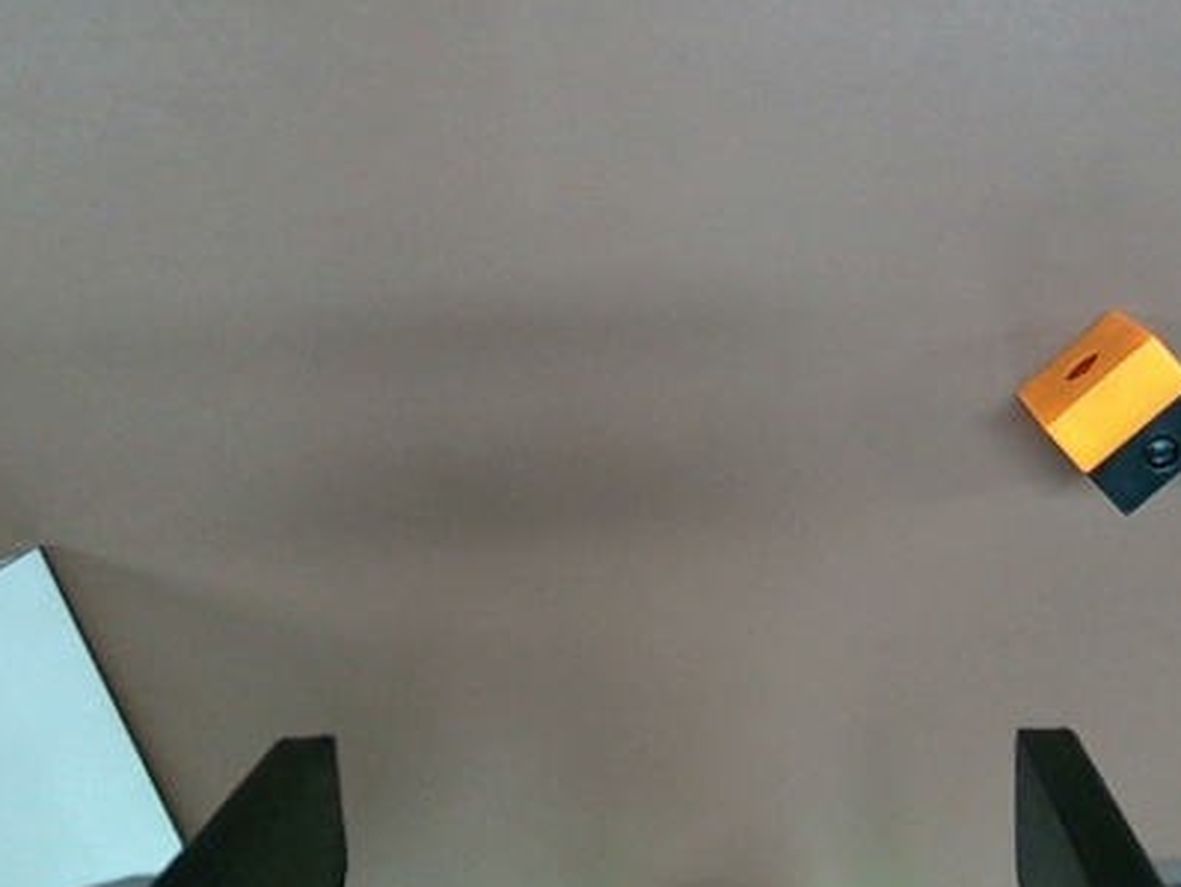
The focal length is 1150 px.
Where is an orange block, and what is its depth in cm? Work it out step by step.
Position in the image: (1120, 378)
Edge pixels: (1050, 436), (1160, 341)
Size in pixels = sqrt((1160 - 1050)**2 + (436 - 341)**2) = 145 px
Real size ~ 7.1 cm
Distance = focal length * real size / size in pixels = 1150 * 7.1 / 145 = 56.3 cm
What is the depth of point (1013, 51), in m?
0.607
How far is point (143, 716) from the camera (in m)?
0.699
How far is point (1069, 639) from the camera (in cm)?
67.1
